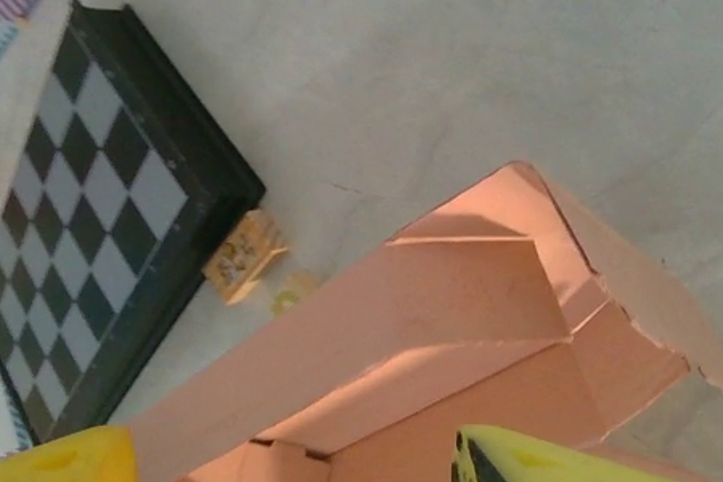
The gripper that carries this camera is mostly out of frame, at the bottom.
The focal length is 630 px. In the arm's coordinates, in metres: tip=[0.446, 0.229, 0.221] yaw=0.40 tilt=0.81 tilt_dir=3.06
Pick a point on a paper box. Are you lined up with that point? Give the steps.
Paper box: pixel (508, 310)
Where the gripper would land, going straight down: (569, 309)
Error right in the image ≈ -0.010 m
Error up in the image ≈ 0.001 m
Image right, in the arm's axes = (cos(yaw), sin(yaw)) = (cos(0.40), sin(0.40)) = (0.921, 0.389)
Image up, in the arm's axes = (-sin(yaw), cos(yaw)) = (-0.389, 0.921)
Move = error right × image right + error up × image up = -0.010 × (0.921, 0.389) + 0.001 × (-0.389, 0.921) = (-0.010, -0.003) m
Target = tip + move = (0.446, 0.229) + (-0.010, -0.003) = (0.436, 0.226) m
Length of the move = √((-0.010)² + (-0.003)²) = 0.010 m
Lined up (within 0.02 m)? 0.010 < 0.02, so yes
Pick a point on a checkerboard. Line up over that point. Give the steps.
Checkerboard: pixel (116, 209)
Where the gripper would land, going straight down: (569, 309)
Error right in the image ≈ -0.299 m
Error up in the image ≈ 0.007 m
Image right, in the arm's axes = (cos(yaw), sin(yaw)) = (cos(0.40), sin(0.40)) = (0.921, 0.389)
Image up, in the arm's axes = (-sin(yaw), cos(yaw)) = (-0.389, 0.921)
Move = error right × image right + error up × image up = -0.299 × (0.921, 0.389) + 0.007 × (-0.389, 0.921) = (-0.278, -0.110) m
Target = tip + move = (0.446, 0.229) + (-0.278, -0.110) = (0.168, 0.119) m
Length of the move = √((-0.278)² + (-0.110)²) = 0.299 m
Already lined up (within 0.02 m)? 0.299 ≥ 0.02, so no
